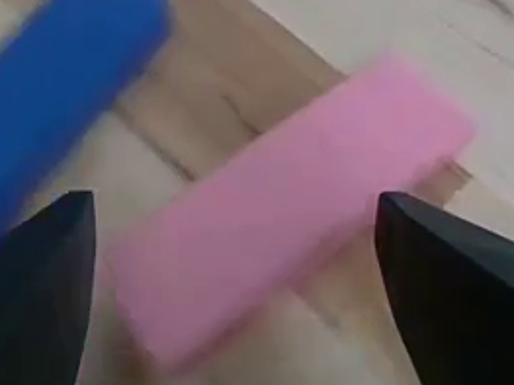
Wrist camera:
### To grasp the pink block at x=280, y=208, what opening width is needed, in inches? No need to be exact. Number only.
1

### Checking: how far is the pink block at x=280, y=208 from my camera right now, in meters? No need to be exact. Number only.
0.12

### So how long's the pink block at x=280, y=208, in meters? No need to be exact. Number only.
0.08

